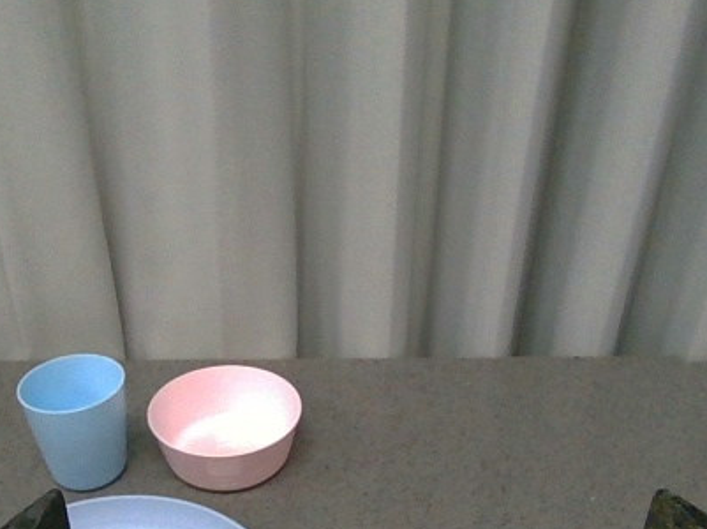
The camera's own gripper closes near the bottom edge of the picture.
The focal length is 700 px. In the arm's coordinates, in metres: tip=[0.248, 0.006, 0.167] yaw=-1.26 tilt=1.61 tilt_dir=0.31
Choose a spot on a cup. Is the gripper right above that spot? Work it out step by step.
Cup: at (71, 422)
Where the gripper would land: below the image
Gap right in the image ≈ -0.167 m
Gap up in the image ≈ 0.340 m
Image right, in the arm's axes = (cos(yaw), sin(yaw)) = (cos(-1.26), sin(-1.26)) = (0.306, -0.952)
Image up, in the arm's axes = (-sin(yaw), cos(yaw)) = (0.952, 0.306)
Move = gap right · image right + gap up · image up = -0.167 · (0.306, -0.952) + 0.340 · (0.952, 0.306) = (0.273, 0.263) m
New position = tip + move = (0.248, 0.006) + (0.273, 0.263) = (0.521, 0.269) m
Distance to move = √(0.273² + 0.263²) = 0.379 m
Lined up (within 0.02 m)? 0.379 ≥ 0.02, so no
